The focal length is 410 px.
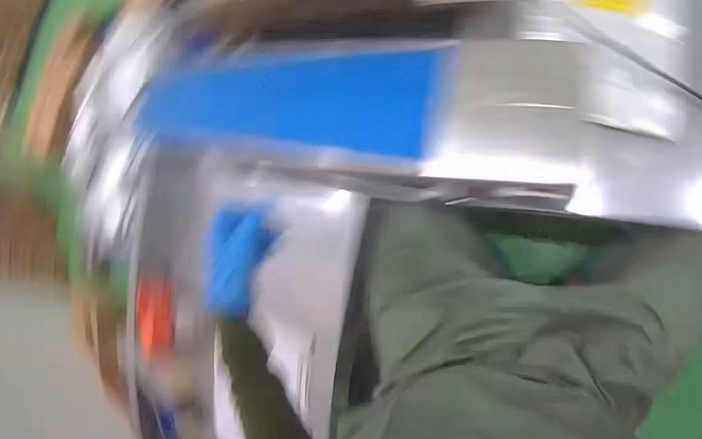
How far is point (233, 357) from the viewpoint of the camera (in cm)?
42.4

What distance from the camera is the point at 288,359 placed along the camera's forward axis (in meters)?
0.65

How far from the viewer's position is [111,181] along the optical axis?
86.2 cm

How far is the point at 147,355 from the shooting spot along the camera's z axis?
795mm

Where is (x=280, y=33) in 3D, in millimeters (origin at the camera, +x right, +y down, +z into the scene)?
(-145, -343, 703)

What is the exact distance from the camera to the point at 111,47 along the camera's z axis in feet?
2.91

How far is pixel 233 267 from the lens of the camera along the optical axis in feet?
1.37

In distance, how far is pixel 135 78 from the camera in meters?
0.81

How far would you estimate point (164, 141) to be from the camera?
2.561ft

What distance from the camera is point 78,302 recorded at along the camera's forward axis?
6.148ft
